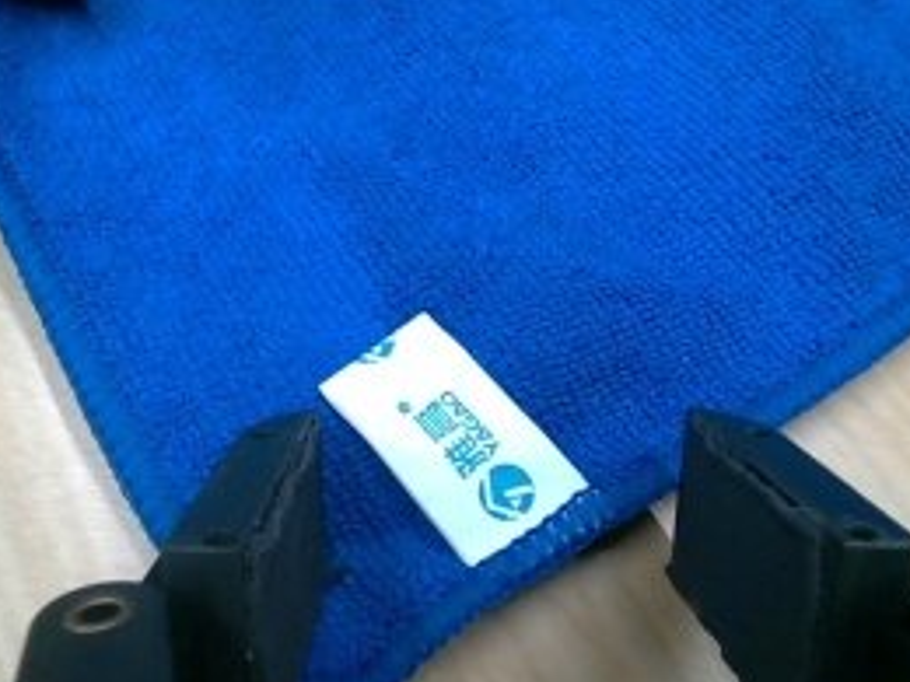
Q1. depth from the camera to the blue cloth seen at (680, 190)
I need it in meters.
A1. It's 0.117 m away.

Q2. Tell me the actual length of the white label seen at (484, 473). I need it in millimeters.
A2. 31 mm.

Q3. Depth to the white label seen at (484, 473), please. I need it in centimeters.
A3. Its depth is about 9.6 cm.

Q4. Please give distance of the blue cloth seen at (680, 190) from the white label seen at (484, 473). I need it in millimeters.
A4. I get 57 mm.

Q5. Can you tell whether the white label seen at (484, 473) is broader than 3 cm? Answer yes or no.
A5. no

